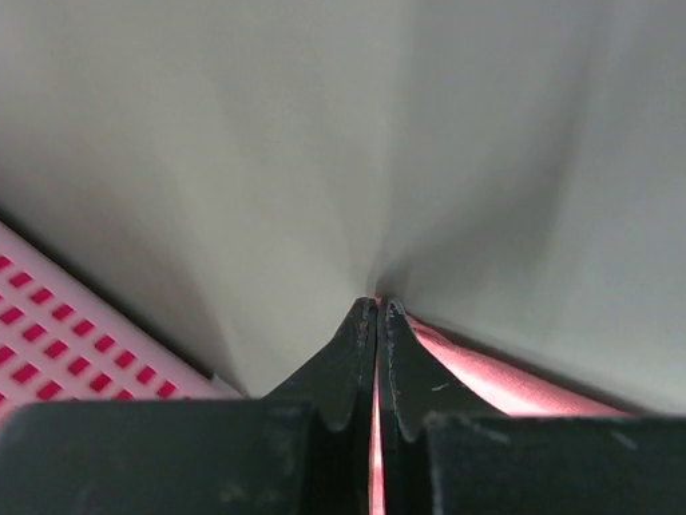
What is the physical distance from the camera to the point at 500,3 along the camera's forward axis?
85 mm

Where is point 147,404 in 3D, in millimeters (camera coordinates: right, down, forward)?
(-13, 10, 36)

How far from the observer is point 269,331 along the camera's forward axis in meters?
0.193

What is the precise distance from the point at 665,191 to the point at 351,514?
0.078 m

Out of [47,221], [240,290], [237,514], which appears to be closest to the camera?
[237,514]

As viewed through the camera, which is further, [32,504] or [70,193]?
[70,193]

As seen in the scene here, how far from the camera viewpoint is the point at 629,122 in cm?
8.7

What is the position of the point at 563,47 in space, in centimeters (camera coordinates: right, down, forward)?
(3.7, -3.6, 8.5)

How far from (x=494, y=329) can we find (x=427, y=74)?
7.0 cm

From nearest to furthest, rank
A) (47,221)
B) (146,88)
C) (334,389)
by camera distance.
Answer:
(334,389) < (146,88) < (47,221)

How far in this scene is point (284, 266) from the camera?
0.164 m

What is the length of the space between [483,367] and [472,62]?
0.084m

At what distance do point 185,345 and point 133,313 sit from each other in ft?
0.094

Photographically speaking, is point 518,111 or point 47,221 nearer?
point 518,111

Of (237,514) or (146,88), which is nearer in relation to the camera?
(237,514)

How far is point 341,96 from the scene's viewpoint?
11.3 cm

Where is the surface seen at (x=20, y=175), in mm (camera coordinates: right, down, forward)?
(-125, -32, 208)

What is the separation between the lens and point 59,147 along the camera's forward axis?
0.596 ft

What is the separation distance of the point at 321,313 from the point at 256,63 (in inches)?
3.21

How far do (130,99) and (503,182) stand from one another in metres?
0.105

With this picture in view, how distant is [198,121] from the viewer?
14.0 centimetres

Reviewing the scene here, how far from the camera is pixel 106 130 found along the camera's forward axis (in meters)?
0.163

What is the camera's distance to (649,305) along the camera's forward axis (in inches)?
4.29
